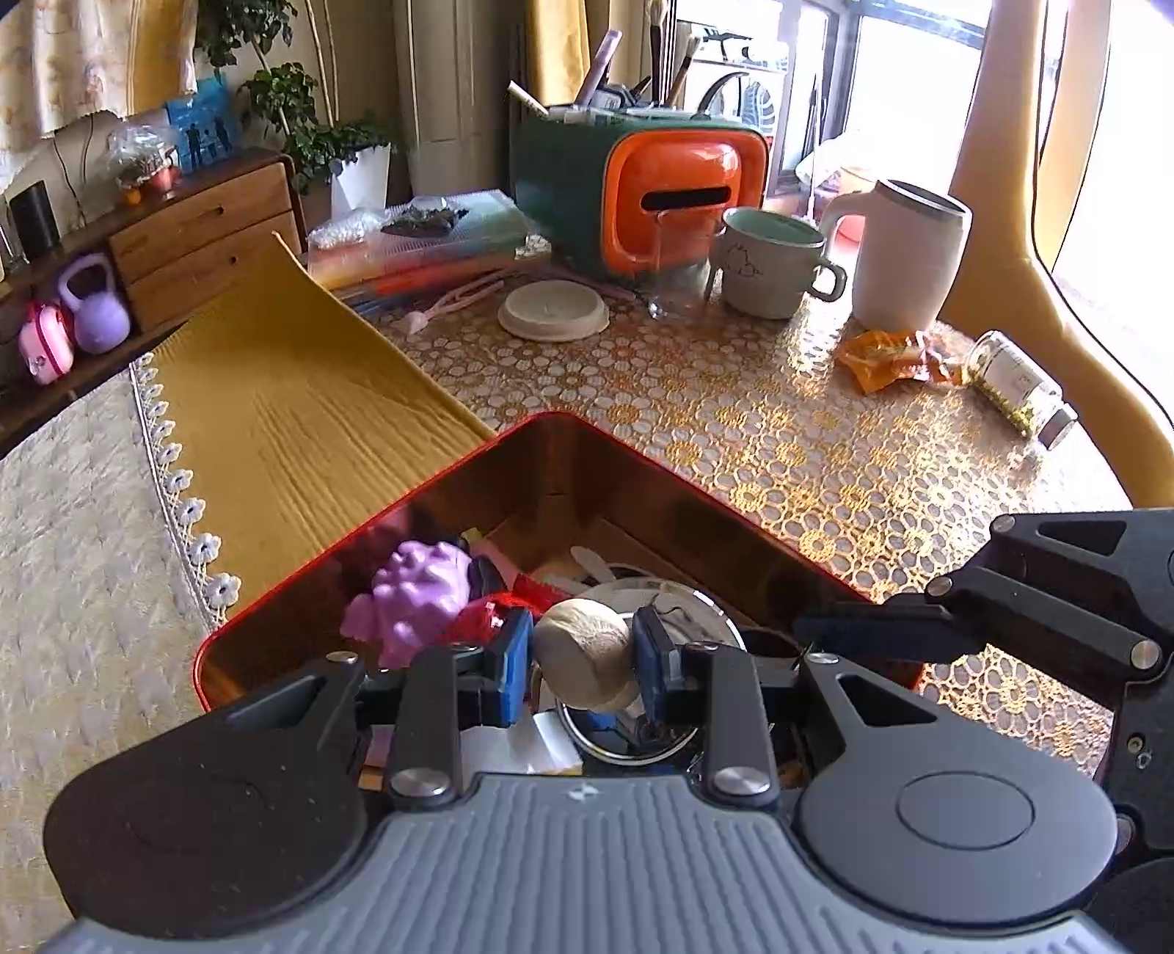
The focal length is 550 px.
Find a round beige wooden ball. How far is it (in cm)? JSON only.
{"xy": [588, 654], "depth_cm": 13.1}
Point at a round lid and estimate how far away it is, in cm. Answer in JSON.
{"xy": [555, 308], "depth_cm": 39.8}
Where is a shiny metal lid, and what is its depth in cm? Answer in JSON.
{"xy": [690, 613], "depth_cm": 17.1}
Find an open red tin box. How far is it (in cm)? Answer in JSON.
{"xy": [551, 420], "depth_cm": 22.6}
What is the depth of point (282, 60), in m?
0.99
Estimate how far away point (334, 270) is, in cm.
38.1
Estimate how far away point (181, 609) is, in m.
0.22
